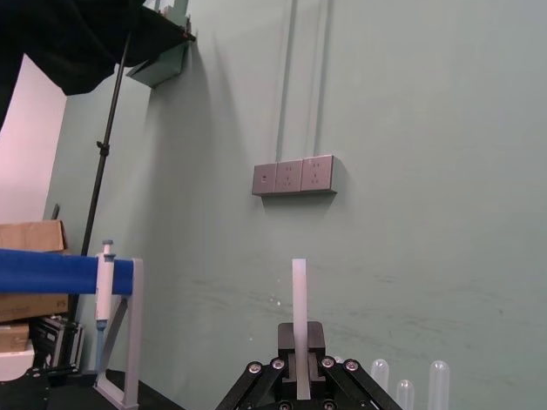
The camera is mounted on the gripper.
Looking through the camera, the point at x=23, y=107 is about 2338 millimeters away.
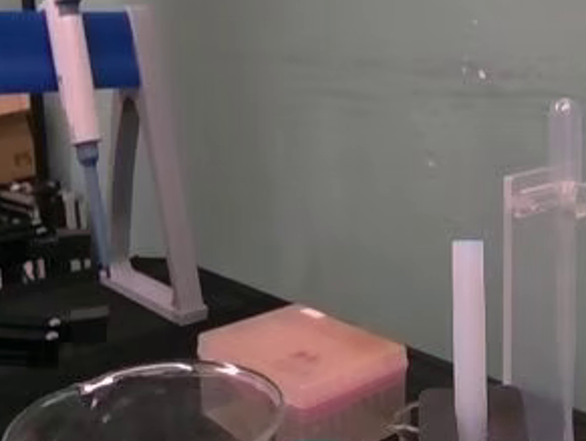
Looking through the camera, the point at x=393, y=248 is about 1039 millimeters away.
